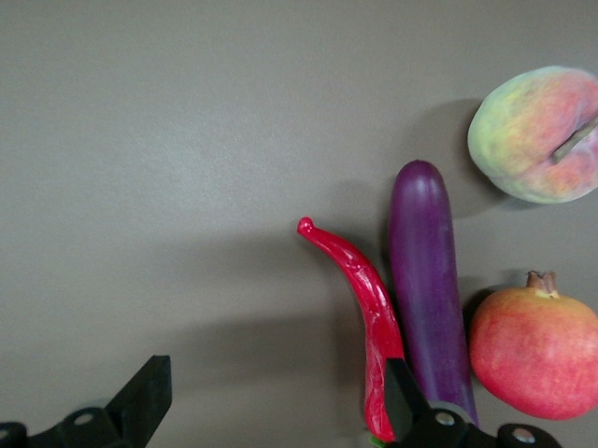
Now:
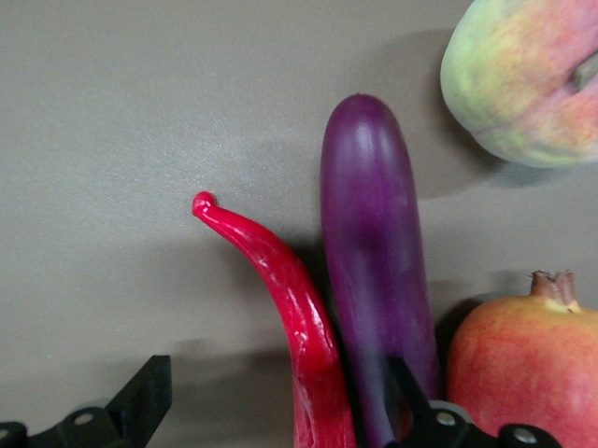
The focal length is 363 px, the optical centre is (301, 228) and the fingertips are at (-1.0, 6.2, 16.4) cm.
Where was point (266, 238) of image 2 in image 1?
[351, 249]
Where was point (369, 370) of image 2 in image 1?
[420, 335]
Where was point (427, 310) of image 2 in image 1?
[458, 296]
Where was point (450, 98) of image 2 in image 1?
[475, 155]
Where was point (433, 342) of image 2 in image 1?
[461, 317]
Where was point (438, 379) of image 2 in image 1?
[464, 341]
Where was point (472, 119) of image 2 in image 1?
[489, 170]
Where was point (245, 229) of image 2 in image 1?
[336, 243]
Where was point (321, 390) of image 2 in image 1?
[388, 349]
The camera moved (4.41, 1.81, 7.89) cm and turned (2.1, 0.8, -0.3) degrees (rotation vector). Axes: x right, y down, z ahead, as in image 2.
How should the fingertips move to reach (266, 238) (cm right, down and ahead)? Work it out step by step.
Match in image 1: (351, 249)
Lens distortion: small
Without the rotation = (351, 249) rotated by (-2.1, -0.8, 0.3) degrees = (346, 263)
Disparity in x = 346 − 266 = 80 px
Pixels from centre = 346 − 301 = 45 px
Depth = (focal length × move right − pixels from centre × move ahead) ÷ disparity = (363 × 4.41 − 45 × 7.89) ÷ 80 = (1600.83 − 355.05) ÷ 80 = 1245.78 ÷ 80 = 15.6 cm
Right of the camera = (x − centre x) × depth ÷ focal length = (266 − 301) × 15.6 ÷ 363 = -1.5 cm
Down from the camera = (y − centre y) × depth ÷ focal length = (238 − 228) × 15.6 ÷ 363 = 0.4 cm
From the fingertips = (right, down, depth) − fingertips = (-1.5, 0.4, 15.6) − (-1.0, 6.2, 16.4) = (-0.5, -5.8, -0.8) cm
Is that point where the fingertips would close? no
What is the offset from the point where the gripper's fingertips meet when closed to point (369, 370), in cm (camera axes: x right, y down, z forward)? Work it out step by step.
Match in image 1: (420, 335)
Lens distortion: small
Without the rotation = (420, 335) rotated by (-2.1, -0.8, 0.3) degrees = (415, 350)
Disparity in x = 415 − 369 = 46 px
Pixels from centre = 415 − 301 = 114 px
Depth = (focal length × move right − pixels from centre × move ahead) ÷ disparity = (363 × 4.41 − 114 × 7.89) ÷ 46 = (1600.83 − 899.46) ÷ 46 = 701.37 ÷ 46 = 15.2 cm
Right of the camera = (x − centre x) × depth ÷ focal length = (369 − 301) × 15.2 ÷ 363 = 2.8 cm
Down from the camera = (y − centre y) × depth ÷ focal length = (370 − 228) × 15.2 ÷ 363 = 5.9 cm
From the fingertips = (right, down, depth) − fingertips = (2.8, 5.9, 15.2) − (-1.0, 6.2, 16.4) = (3.8, -0.3, -1.2) cm
Is that point where the fingertips would close? maybe
